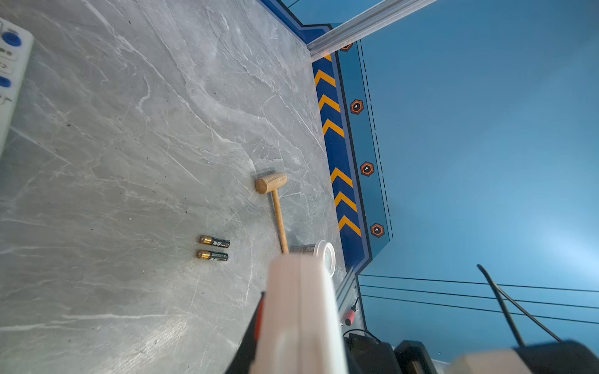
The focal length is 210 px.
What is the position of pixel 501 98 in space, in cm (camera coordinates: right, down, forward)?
(52.6, -19.7, 52.4)

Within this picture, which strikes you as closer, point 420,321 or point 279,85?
point 279,85

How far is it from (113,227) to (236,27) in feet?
1.22

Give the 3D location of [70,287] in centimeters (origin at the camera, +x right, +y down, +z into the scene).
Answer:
(-18.1, 8.0, 17.1)

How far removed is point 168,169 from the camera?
9.89 inches

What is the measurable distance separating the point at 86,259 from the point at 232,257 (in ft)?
0.54

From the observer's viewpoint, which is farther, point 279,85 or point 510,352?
point 279,85

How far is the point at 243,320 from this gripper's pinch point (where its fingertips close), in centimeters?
27.5

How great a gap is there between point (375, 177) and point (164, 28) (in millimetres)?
636

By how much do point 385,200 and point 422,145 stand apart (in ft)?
0.62

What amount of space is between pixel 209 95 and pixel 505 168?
2.334 ft

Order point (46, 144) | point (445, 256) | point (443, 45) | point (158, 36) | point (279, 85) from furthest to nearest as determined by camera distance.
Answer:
point (445, 256) → point (443, 45) → point (279, 85) → point (158, 36) → point (46, 144)

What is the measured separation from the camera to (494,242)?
564 mm

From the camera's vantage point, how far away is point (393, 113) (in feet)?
2.13

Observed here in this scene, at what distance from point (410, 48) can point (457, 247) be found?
1.829ft

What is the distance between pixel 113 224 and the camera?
0.657 ft

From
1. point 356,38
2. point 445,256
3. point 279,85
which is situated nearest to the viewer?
point 279,85

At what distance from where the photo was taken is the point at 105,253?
192 millimetres

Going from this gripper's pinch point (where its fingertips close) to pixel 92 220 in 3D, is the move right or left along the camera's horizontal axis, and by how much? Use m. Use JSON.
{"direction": "left", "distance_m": 0.178}

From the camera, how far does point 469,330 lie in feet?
2.01

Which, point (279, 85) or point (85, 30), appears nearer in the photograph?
point (85, 30)

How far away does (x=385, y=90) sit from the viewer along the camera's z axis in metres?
0.65

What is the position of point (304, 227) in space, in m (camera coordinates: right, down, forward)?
(0.029, 0.099, 0.506)

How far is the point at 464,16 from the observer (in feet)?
1.78

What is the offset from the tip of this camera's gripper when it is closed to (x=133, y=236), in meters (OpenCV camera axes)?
(-0.159, 0.000, 0.119)

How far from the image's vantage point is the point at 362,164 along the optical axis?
71.2 centimetres

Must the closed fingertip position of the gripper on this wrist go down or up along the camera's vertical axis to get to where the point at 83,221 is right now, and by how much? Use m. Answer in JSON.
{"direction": "up", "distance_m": 0.020}
